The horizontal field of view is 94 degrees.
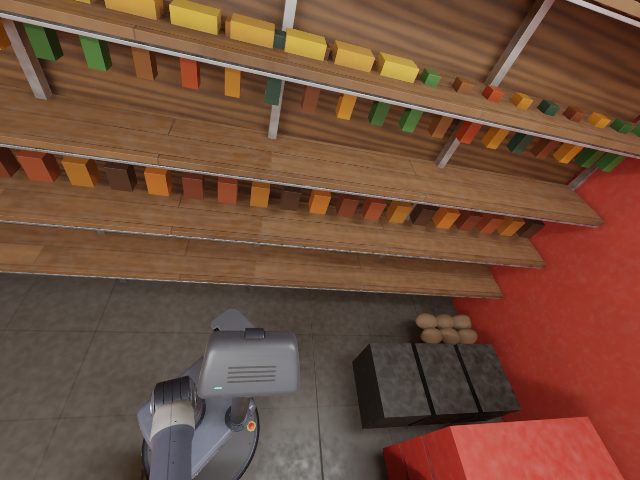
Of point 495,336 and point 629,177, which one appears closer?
point 629,177

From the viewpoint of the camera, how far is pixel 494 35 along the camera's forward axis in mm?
1273

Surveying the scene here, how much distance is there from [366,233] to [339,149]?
0.542 metres

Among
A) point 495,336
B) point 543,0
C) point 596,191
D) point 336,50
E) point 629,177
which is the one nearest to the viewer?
point 336,50

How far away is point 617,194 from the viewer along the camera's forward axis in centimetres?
169.9

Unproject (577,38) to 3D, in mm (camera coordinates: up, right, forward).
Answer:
(889, 1136, 1311)

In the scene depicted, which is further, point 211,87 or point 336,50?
point 211,87

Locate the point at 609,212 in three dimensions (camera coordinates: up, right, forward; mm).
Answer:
(160, 1684, 1728)

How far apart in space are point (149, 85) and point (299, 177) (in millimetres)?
771

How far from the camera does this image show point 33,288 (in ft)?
6.798

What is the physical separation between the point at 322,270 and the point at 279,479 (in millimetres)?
1260

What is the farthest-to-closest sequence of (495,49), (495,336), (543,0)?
(495,336) → (495,49) → (543,0)

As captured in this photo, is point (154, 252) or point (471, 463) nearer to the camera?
point (471, 463)

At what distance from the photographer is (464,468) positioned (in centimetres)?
116.9

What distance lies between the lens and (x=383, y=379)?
1.688 metres

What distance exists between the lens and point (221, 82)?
132.1 centimetres

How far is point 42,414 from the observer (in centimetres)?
166.0

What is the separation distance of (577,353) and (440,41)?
1.955 m

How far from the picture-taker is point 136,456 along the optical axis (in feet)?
5.391

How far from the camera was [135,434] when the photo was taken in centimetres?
170.2

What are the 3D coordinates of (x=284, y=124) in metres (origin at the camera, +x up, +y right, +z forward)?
(0.582, -0.179, 1.497)

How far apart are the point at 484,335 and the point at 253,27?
2694 millimetres

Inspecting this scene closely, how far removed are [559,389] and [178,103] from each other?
2755mm
